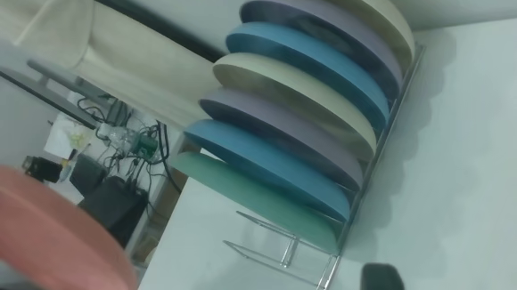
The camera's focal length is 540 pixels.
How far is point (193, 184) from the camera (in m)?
0.996
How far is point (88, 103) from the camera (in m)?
2.194
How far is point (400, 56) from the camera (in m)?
0.566
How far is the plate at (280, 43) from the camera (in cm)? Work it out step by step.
Actual size ≈ 16.6 cm
Opposite edges: (240, 26), (388, 111)
Apparent size = √((388 − 240)² + (111 − 26)²) = 171 px
Distance from the camera = focal length × actual size / apparent size = 540 × 16.6 / 171 = 52.4 cm
